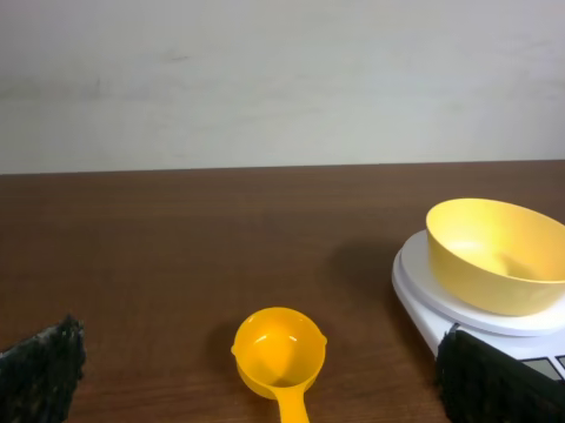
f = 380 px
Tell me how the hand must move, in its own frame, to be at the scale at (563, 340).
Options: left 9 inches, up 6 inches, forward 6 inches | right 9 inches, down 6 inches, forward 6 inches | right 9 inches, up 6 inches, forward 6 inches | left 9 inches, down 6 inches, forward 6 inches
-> right 9 inches, down 6 inches, forward 6 inches
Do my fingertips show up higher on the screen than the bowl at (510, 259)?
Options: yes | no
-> no
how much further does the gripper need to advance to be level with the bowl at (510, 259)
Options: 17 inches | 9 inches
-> 9 inches
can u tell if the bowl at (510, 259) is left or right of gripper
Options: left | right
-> right
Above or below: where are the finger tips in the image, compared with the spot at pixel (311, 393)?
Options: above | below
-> above
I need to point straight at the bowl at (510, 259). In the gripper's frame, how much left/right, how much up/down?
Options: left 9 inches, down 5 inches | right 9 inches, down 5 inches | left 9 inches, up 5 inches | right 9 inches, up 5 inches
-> right 9 inches, down 5 inches
